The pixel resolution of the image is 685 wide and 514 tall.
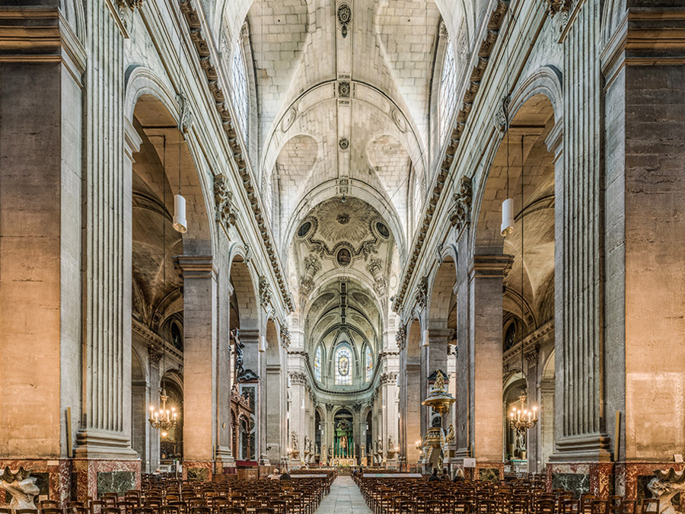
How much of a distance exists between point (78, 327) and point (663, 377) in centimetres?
732

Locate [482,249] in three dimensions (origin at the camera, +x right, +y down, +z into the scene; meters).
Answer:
(3.63, -0.20, 17.20)

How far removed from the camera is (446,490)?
11.4 m

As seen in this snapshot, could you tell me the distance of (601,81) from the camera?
29.9ft

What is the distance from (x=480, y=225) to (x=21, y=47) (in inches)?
467

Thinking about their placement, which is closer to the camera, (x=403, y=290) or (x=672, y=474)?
(x=672, y=474)

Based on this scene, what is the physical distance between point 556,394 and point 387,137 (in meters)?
24.9

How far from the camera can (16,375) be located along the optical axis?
7.91 meters

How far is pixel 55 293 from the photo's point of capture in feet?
26.4

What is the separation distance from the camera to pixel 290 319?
167ft

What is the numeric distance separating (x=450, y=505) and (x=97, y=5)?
8640mm

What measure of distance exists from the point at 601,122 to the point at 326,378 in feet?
209

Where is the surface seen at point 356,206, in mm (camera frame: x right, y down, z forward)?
(953, -3397, 45002)

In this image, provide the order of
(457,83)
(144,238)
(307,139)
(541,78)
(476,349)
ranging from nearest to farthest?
(541,78)
(476,349)
(457,83)
(144,238)
(307,139)

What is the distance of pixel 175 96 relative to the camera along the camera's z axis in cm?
1404

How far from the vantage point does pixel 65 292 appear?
8164 millimetres

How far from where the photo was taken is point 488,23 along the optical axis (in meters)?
14.6

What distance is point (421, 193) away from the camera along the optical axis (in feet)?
101

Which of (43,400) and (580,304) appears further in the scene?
(580,304)

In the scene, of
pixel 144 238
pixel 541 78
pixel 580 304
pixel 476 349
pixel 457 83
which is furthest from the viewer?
pixel 144 238

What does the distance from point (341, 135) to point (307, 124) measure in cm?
293

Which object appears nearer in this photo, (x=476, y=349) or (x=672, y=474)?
(x=672, y=474)

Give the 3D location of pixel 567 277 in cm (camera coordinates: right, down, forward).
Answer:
(344, 32, 1020)
